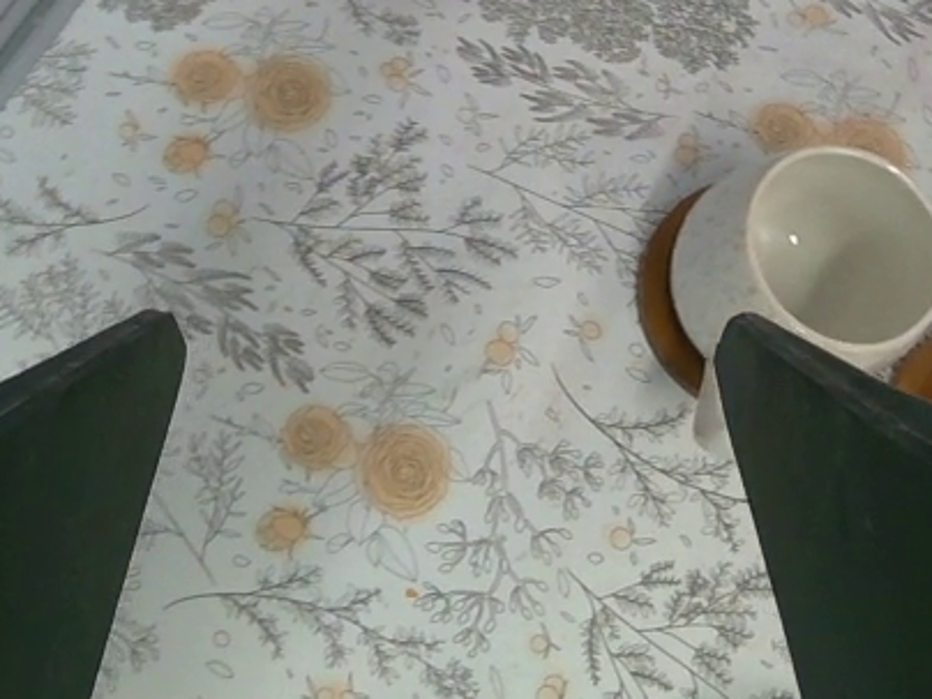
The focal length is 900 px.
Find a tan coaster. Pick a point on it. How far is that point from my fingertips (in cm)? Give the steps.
Where the fingertips would meet: pixel (446, 334), depth ~ 14.9 cm
Tan coaster: pixel (677, 354), depth ~ 39.2 cm
Forward = object depth - fingertip depth = 39.2 - 14.9 = 24.3 cm
Right of the fingertips ~ 9.5 cm
Down from the fingertips ~ 3.9 cm
Straight-line distance = sqrt(forward**2 + right**2 + down**2) = sqrt(24.3**2 + 9.5**2 + 3.9**2) = 26.4 cm
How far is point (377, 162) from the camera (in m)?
0.418
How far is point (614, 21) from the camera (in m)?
0.445
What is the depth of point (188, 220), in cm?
40.4
